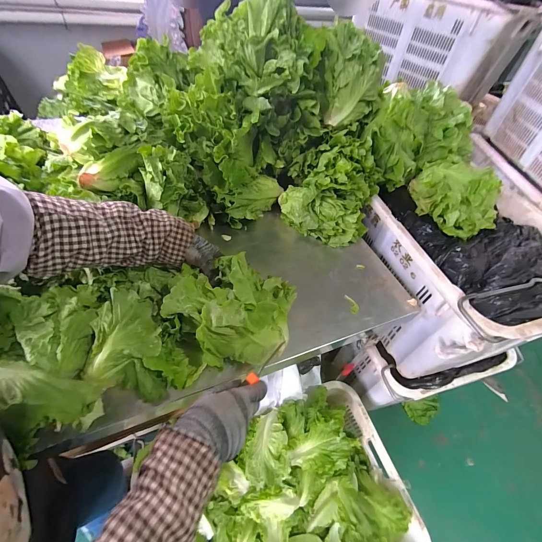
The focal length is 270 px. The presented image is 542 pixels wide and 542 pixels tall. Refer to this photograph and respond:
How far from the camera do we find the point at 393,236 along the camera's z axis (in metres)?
0.69

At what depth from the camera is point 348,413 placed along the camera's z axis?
0.93 m

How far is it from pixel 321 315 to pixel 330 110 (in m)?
0.51

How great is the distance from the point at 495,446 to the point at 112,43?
10.718 feet

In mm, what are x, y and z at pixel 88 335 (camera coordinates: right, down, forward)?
(-285, 100, 421)

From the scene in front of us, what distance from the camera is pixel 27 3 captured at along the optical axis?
5.756ft

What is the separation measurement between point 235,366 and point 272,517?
0.41 meters

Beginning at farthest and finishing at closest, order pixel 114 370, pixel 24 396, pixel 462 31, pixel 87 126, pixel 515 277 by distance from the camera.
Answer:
pixel 462 31 > pixel 515 277 > pixel 87 126 > pixel 114 370 > pixel 24 396

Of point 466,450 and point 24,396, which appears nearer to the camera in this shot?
point 24,396

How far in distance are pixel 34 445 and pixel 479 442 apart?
1555 mm

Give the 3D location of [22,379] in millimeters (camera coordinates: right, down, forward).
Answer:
(-316, 138, 344)

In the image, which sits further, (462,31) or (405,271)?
(462,31)

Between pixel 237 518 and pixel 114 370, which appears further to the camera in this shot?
pixel 237 518

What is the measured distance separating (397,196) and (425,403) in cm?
102.0

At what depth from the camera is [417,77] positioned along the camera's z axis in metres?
1.23

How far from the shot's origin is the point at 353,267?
63.6 centimetres

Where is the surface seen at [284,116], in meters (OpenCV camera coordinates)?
(0.032, -0.360, 0.630)

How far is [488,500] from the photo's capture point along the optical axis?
1.01m

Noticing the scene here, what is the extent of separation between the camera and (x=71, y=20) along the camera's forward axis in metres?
1.83

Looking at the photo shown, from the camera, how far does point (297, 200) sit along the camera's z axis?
26.78 inches

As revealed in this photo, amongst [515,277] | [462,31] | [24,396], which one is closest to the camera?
[24,396]

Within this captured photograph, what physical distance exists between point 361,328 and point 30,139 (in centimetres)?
94.2

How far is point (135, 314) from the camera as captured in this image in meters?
0.43
